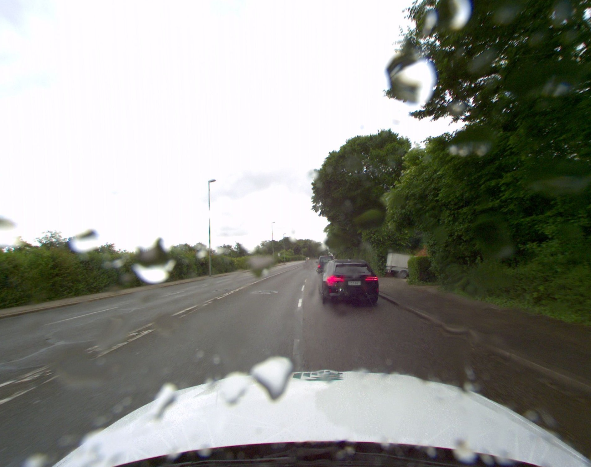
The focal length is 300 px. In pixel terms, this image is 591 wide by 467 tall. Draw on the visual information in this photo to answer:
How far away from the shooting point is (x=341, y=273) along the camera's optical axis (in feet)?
29.9

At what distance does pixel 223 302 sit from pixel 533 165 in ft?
32.2

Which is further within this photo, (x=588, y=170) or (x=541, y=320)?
(x=541, y=320)

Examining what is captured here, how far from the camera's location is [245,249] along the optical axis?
218 ft

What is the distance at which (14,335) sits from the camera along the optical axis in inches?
286

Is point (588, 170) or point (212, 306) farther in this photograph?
point (212, 306)

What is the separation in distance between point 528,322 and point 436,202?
5.35 meters

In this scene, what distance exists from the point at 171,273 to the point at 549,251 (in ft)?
86.9

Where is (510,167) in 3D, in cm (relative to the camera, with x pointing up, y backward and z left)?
(157, -715, -521)

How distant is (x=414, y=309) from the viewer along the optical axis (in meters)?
8.08

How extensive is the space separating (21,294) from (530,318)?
17939 millimetres

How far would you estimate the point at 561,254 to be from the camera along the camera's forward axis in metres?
5.97

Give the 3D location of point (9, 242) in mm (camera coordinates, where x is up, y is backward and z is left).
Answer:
(-2403, -78164, 68945)

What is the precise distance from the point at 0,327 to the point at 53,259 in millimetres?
7988

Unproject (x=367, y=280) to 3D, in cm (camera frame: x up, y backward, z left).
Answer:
(-143, -905, -222)

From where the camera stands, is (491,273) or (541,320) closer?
(541,320)

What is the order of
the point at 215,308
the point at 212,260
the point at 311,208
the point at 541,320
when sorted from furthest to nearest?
the point at 212,260 > the point at 311,208 > the point at 215,308 > the point at 541,320

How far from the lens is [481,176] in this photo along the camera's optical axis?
329 inches

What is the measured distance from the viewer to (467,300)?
8561mm

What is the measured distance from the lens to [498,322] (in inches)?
230

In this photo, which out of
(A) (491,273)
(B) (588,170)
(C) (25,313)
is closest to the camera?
(B) (588,170)

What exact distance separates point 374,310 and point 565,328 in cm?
457

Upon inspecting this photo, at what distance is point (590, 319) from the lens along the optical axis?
17.0 feet
